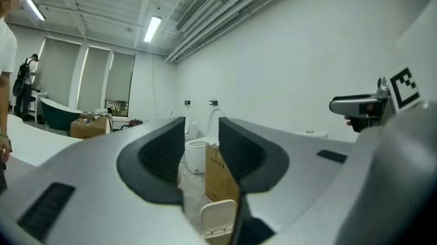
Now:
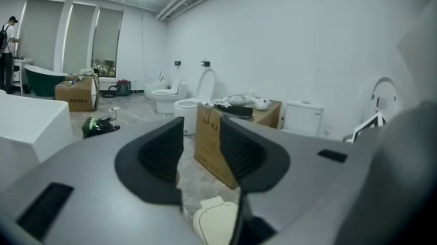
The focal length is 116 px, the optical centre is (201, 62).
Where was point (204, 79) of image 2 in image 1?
[213, 118]
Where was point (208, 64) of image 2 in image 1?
[215, 103]
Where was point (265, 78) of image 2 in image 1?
[270, 113]
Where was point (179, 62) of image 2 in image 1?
[189, 102]
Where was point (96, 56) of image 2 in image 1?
[110, 97]
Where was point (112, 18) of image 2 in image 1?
[125, 61]
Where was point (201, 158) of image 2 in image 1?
[211, 194]
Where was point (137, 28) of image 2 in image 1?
[148, 70]
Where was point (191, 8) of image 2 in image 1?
[196, 51]
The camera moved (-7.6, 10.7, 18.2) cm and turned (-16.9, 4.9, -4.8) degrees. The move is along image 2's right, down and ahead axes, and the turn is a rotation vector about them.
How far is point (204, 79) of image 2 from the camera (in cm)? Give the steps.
Match in image 1: (213, 118)
Lens distortion: small
With the camera's turn undone = (213, 118) rotated by (16.9, -4.9, 4.8) degrees = (199, 80)
Disparity in x = 199 − 204 = -5 px, too small to triangulate
Depth by eye ≈ 195.3 cm
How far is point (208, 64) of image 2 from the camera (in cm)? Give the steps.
Match in image 1: (215, 103)
Lens distortion: small
With the camera's turn undone = (215, 103) rotated by (16.9, -4.9, 4.8) degrees = (203, 68)
Disparity in x = 203 − 208 = -5 px, too small to triangulate
Depth by eye ≈ 217.8 cm
